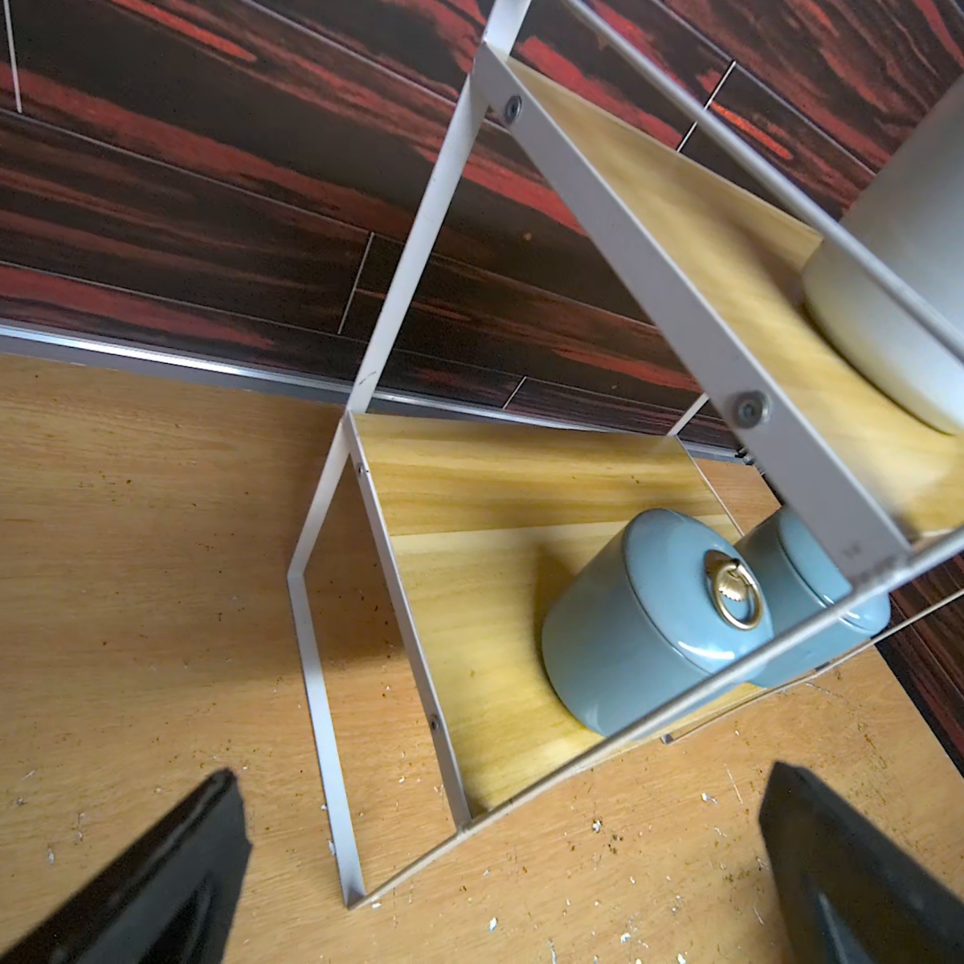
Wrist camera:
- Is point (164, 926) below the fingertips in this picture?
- Yes.
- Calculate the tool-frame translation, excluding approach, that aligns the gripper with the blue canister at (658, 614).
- 2.3 in to the right, 1.7 in down.
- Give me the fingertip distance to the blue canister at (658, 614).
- 4.8 in.
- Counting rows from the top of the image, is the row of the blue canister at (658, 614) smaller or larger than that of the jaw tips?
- Smaller.
